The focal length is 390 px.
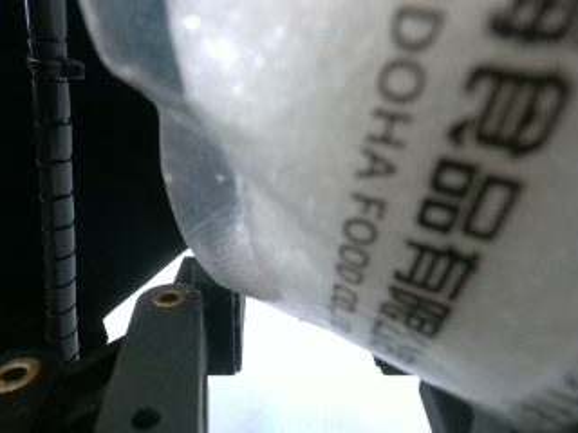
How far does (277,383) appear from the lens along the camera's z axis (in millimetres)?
270

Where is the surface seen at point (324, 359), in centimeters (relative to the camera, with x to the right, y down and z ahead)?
(2.3, 9.7, 26.7)

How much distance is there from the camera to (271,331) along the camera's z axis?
0.995 ft

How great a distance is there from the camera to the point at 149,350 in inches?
2.70

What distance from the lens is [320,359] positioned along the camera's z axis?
0.269 metres

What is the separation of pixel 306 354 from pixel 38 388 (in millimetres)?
230

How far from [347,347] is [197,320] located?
0.210m

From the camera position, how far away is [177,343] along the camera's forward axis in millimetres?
71

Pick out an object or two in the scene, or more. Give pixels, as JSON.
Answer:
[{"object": "pouch", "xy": [425, 181]}]

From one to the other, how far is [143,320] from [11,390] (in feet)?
0.077

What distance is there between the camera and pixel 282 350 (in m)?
0.287

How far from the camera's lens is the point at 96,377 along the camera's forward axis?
72 millimetres

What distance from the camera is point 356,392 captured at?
0.797 ft

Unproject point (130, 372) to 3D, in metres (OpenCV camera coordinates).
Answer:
(-0.026, 0.026, 0.064)
